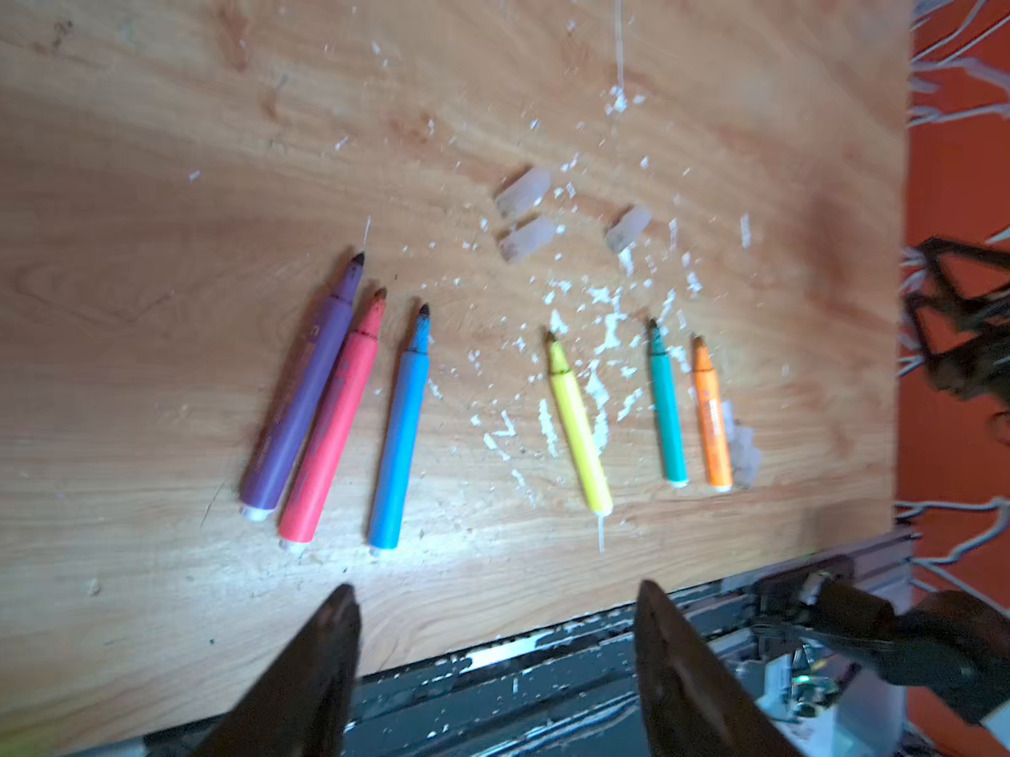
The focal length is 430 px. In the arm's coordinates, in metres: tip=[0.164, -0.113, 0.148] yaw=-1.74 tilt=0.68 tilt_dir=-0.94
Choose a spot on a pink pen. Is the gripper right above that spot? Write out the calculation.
Pink pen: pixel (299, 518)
Spot straight below the gripper: (347, 470)
Error right in the picture: about -0.025 m
Error up in the picture: about -0.015 m
Picture right, in the arm's axes = (cos(yaw), sin(yaw)) = (cos(-1.74), sin(-1.74)) = (-0.168, -0.986)
Picture up, in the arm's axes = (-sin(yaw), cos(yaw)) = (0.986, -0.168)
Move = error right * picture right + error up * picture up = -0.025 * (-0.168, -0.986) + (-0.015) * (0.986, -0.168) = (-0.011, 0.027) m
New position = tip + move = (0.164, -0.113) + (-0.011, 0.027) = (0.153, -0.086) m
Length of the move = sqrt((-0.011)^2 + 0.027^2) = 0.029 m
Lined up (within 0.02 m)? 0.029 >= 0.02, so no
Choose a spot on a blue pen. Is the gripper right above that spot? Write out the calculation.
Blue pen: pixel (413, 366)
Spot straight below the gripper: (347, 470)
Error right in the picture: about 0.031 m
Error up in the picture: about 0.050 m
Picture right, in the arm's axes = (cos(yaw), sin(yaw)) = (cos(-1.74), sin(-1.74)) = (-0.168, -0.986)
Picture up, in the arm's axes = (-sin(yaw), cos(yaw)) = (0.986, -0.168)
Move = error right * picture right + error up * picture up = 0.031 * (-0.168, -0.986) + 0.050 * (0.986, -0.168) = (0.044, -0.039) m
New position = tip + move = (0.164, -0.113) + (0.044, -0.039) = (0.208, -0.152) m
Length of the move = sqrt(0.044^2 + (-0.039)^2) = 0.059 m
Lined up (within 0.02 m)? 0.059 >= 0.02, so no
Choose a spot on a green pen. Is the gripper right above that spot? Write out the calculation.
Green pen: pixel (661, 364)
Spot straight below the gripper: (347, 470)
Error right in the picture: about 0.225 m
Error up in the picture: about 0.052 m
Picture right, in the arm's axes = (cos(yaw), sin(yaw)) = (cos(-1.74), sin(-1.74)) = (-0.168, -0.986)
Picture up, in the arm's axes = (-sin(yaw), cos(yaw)) = (0.986, -0.168)
Move = error right * picture right + error up * picture up = 0.225 * (-0.168, -0.986) + 0.052 * (0.986, -0.168) = (0.013, -0.231) m
New position = tip + move = (0.164, -0.113) + (0.013, -0.231) = (0.177, -0.344) m
Length of the move = sqrt(0.013^2 + (-0.231)^2) = 0.231 m
Lined up (within 0.02 m)? 0.231 >= 0.02, so no
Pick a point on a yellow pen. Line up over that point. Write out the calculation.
Yellow pen: pixel (564, 385)
Spot straight below the gripper: (347, 470)
Error right in the picture: about 0.131 m
Error up in the picture: about 0.039 m
Picture right, in the arm's axes = (cos(yaw), sin(yaw)) = (cos(-1.74), sin(-1.74)) = (-0.168, -0.986)
Picture up, in the arm's axes = (-sin(yaw), cos(yaw)) = (0.986, -0.168)
Move = error right * picture right + error up * picture up = 0.131 * (-0.168, -0.986) + 0.039 * (0.986, -0.168) = (0.016, -0.136) m
New position = tip + move = (0.164, -0.113) + (0.016, -0.136) = (0.180, -0.249) m
Length of the move = sqrt(0.016^2 + (-0.136)^2) = 0.137 m
Lined up already (within 0.02 m)? 0.137 >= 0.02, so no
